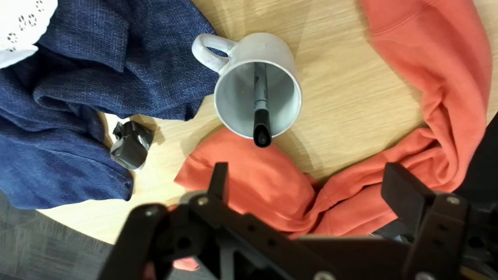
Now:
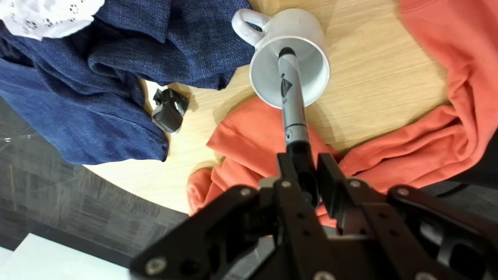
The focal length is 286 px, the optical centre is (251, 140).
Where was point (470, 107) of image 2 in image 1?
[447, 129]
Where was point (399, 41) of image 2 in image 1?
[371, 64]
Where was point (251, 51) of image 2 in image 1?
[219, 78]
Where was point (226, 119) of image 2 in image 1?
[195, 152]
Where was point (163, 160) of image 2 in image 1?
[127, 199]
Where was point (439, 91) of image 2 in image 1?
[415, 114]
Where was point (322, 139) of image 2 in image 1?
[299, 167]
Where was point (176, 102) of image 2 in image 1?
[139, 136]
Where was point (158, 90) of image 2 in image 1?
[118, 123]
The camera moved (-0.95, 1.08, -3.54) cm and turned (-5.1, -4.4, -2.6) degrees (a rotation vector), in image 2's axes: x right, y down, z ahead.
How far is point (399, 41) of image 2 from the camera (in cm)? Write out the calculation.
Same point in image 1: (371, 64)
Lens distortion: small
Corrected for the turn = (371, 64) rotated by (5.1, 4.4, 2.6) degrees = (406, 39)
Parallax in x = 406 − 399 = 7 px, too small to triangulate
Depth by eye ≈ 39.3 cm
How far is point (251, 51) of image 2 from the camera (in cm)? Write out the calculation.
Same point in image 1: (219, 78)
Lens distortion: small
Corrected for the turn = (219, 78) rotated by (5.1, 4.4, 2.6) degrees = (244, 50)
Parallax in x = 244 − 251 = -7 px, too small to triangulate
Depth by eye ≈ 40.9 cm
